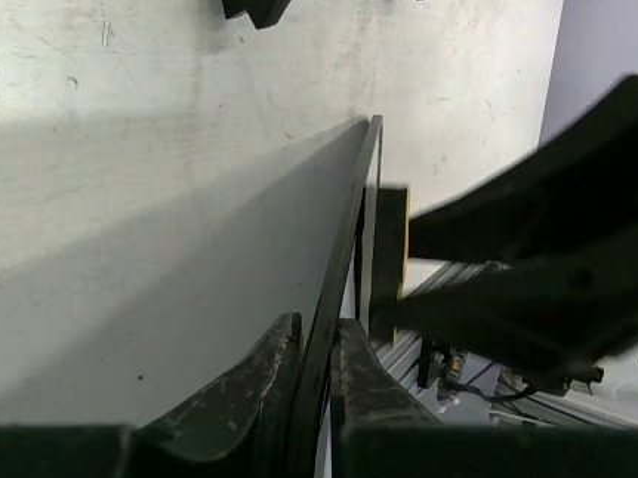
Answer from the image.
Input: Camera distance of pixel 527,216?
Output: Around 23.5 cm.
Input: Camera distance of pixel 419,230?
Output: Around 24.1 cm.
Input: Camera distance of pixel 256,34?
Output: Around 25.4 cm.
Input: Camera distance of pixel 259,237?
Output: Around 28.9 cm.
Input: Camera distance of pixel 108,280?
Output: Around 21.6 cm.
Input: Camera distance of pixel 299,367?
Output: Around 12.2 cm.
